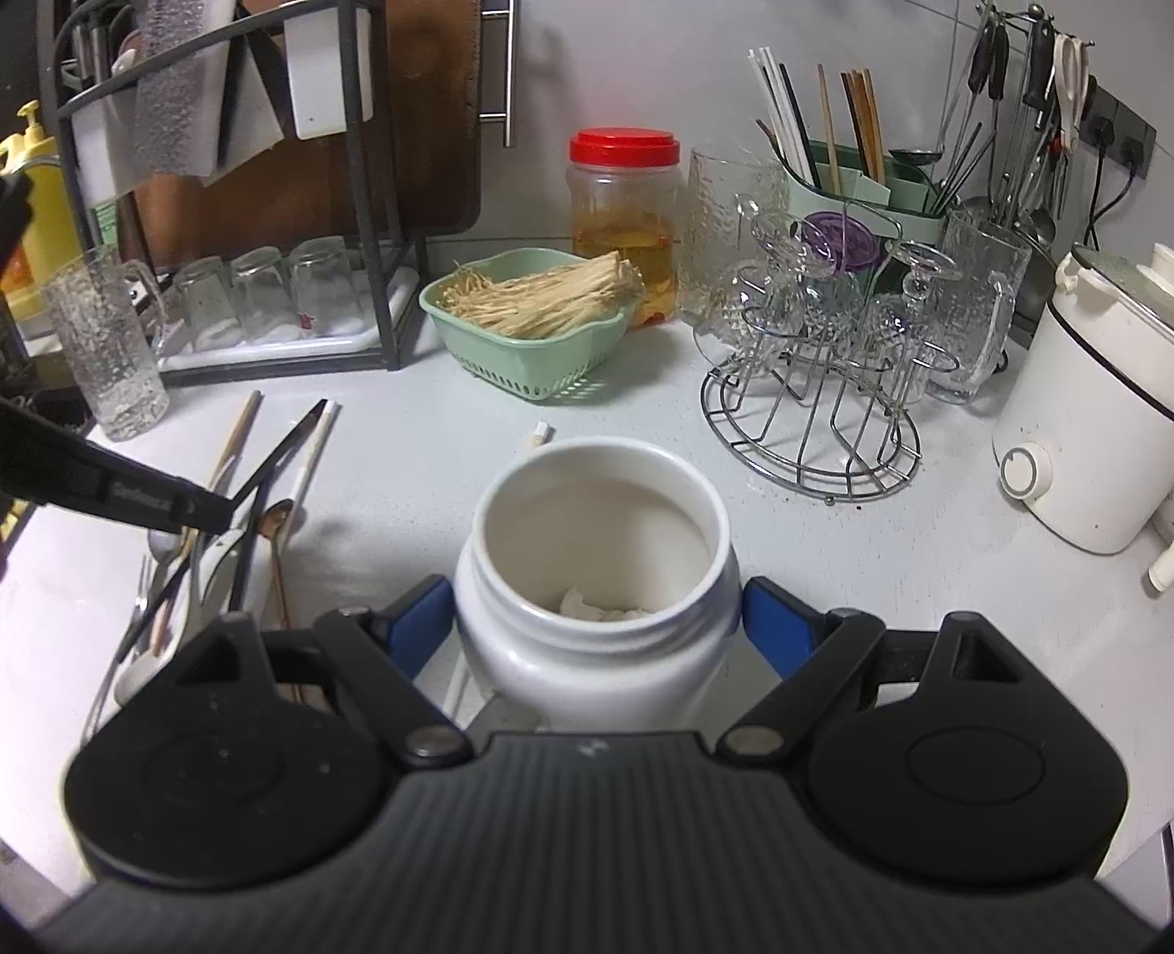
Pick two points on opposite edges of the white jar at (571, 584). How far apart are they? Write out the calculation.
Real size ≈ 6.7 cm
Edges: (455, 584), (739, 584)
Apparent size = 739 − 455 = 284 px
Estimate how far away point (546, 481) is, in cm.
14.2
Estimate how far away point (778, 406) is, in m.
0.387
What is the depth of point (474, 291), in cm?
40.3
